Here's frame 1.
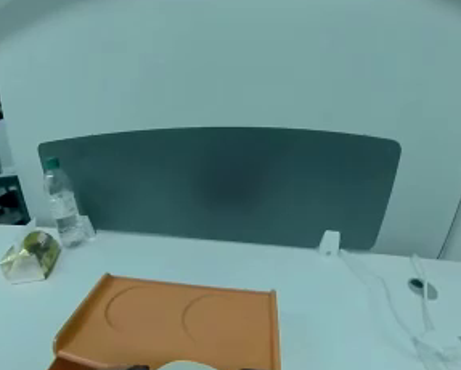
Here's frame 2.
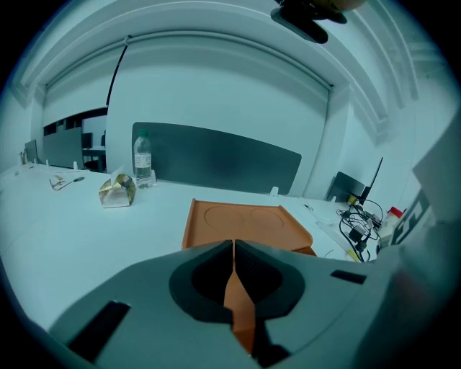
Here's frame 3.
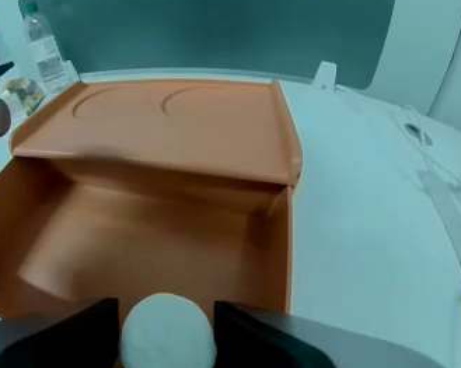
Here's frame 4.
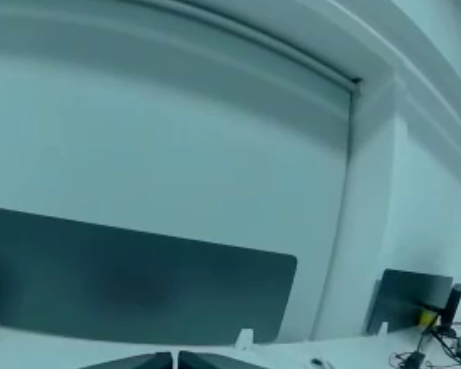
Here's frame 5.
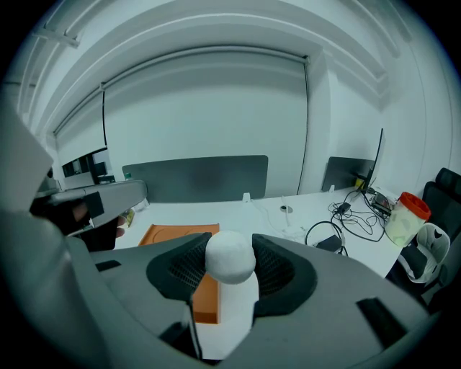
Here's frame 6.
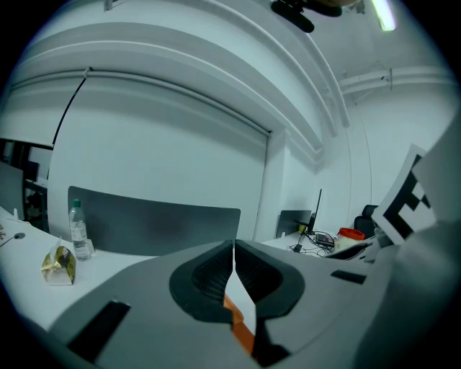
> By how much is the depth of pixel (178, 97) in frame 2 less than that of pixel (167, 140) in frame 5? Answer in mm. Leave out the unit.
173
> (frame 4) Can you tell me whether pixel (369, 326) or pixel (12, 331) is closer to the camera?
pixel (12, 331)
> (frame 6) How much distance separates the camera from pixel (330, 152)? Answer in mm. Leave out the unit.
1329
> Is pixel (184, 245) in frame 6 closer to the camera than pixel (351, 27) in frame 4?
yep
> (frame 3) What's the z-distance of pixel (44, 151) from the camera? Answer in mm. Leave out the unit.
137
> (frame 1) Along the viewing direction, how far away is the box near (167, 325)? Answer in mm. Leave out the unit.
245
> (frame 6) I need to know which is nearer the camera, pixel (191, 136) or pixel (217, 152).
pixel (191, 136)
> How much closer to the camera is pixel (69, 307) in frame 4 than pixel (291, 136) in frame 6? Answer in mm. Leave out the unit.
662
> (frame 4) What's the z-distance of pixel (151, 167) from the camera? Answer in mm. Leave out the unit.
763
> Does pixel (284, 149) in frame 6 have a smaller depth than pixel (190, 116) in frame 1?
nope
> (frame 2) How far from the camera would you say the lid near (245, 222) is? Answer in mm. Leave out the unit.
227
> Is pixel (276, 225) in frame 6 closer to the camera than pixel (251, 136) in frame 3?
nope
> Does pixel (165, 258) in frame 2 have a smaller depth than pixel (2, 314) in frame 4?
yep
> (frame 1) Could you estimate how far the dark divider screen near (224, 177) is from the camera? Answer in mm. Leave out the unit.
520
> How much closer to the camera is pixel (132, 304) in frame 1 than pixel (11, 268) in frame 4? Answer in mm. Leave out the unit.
82
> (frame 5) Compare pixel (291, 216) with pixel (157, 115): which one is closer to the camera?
pixel (291, 216)
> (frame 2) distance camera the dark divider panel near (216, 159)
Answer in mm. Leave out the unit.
465
